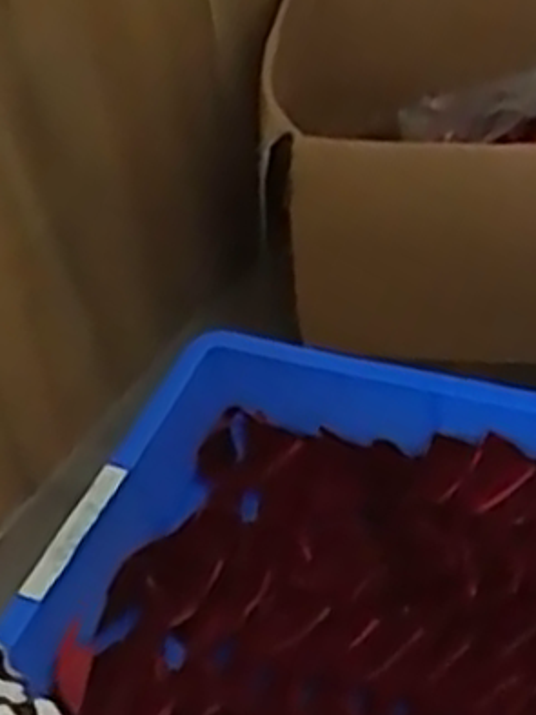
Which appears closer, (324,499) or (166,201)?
(324,499)

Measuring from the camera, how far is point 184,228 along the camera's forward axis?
68.58 inches

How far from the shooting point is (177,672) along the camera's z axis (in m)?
0.708

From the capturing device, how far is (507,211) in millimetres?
1342

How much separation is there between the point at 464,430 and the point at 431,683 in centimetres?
16.4

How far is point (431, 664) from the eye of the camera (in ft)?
2.175

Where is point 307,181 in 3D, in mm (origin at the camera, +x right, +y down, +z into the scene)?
(47, -202, 1389)

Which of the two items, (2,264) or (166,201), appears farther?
(166,201)

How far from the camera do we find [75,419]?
1.590 meters

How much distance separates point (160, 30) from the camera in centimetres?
168.1

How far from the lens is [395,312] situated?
57.40 inches

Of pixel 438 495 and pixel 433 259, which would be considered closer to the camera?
pixel 438 495

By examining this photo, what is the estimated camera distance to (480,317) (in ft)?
4.697

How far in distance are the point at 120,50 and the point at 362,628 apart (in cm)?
113.5

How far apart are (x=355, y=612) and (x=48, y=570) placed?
7.15 inches

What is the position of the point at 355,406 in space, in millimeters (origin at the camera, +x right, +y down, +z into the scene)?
(57, 32, 781)

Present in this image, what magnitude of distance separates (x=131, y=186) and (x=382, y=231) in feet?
1.538

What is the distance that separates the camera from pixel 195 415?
2.734 feet

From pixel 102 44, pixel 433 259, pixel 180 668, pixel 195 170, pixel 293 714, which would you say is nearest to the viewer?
pixel 293 714

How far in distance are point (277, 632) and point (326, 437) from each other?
0.146m

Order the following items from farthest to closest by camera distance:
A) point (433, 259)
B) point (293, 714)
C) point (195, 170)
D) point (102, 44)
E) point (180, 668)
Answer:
point (195, 170), point (102, 44), point (433, 259), point (180, 668), point (293, 714)

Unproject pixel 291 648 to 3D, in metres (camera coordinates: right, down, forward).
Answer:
(0.014, 0.172, 0.702)

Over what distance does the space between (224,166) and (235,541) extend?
3.533ft
